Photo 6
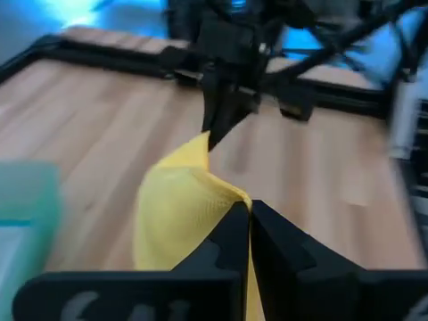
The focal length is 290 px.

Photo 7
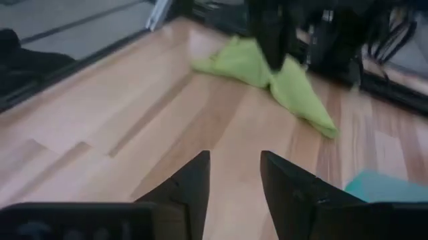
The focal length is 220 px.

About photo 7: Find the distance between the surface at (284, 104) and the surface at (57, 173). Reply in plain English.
Taking depth into account, the surface at (284, 104) and the surface at (57, 173) are 12.5 inches apart.
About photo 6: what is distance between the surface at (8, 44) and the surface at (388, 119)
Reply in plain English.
Taking depth into account, the surface at (8, 44) and the surface at (388, 119) are 110.1 inches apart.
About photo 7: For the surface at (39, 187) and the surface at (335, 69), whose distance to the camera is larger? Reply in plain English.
From the camera's viewpoint, the farther of the surface at (39, 187) and the surface at (335, 69) is the surface at (335, 69).
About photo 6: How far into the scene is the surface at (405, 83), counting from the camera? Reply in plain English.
Relative to the camera, the surface at (405, 83) sits at a depth of 18.7 inches.
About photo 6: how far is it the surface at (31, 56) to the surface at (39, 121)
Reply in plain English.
A string stretched from the surface at (31, 56) to the surface at (39, 121) would measure 8.6 inches.
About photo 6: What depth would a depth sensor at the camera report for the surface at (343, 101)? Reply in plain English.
The surface at (343, 101) has a depth from the camera of 21.9 inches.
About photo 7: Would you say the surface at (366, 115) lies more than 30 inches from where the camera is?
nope
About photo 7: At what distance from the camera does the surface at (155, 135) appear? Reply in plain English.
The depth of the surface at (155, 135) is 10.7 inches.
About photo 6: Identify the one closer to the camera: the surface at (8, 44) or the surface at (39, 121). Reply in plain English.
The surface at (8, 44) and the surface at (39, 121) differ in depth, and the closer of them is the surface at (39, 121).
